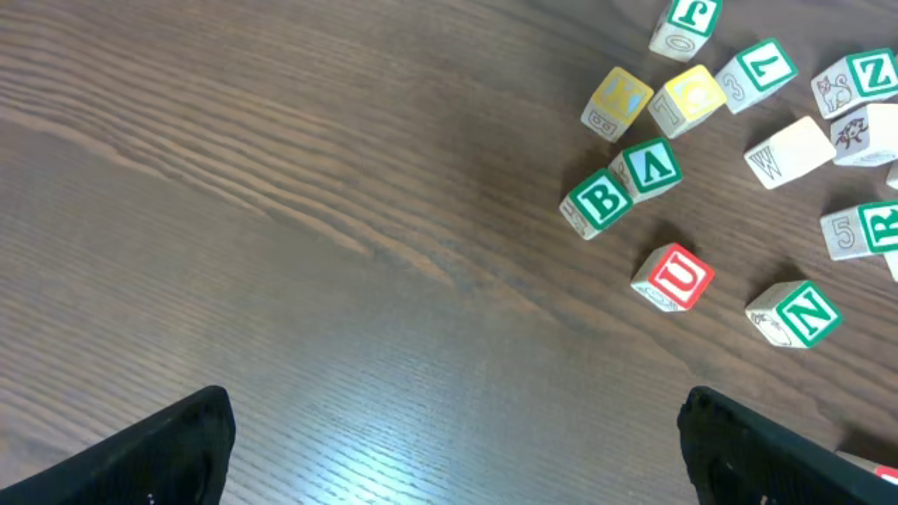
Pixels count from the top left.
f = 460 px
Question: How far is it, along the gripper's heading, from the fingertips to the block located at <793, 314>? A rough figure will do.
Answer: around 15 centimetres

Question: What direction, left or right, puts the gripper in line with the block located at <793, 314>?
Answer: right

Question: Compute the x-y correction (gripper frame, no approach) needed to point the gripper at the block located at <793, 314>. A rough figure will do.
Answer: 20 centimetres right, then 8 centimetres down

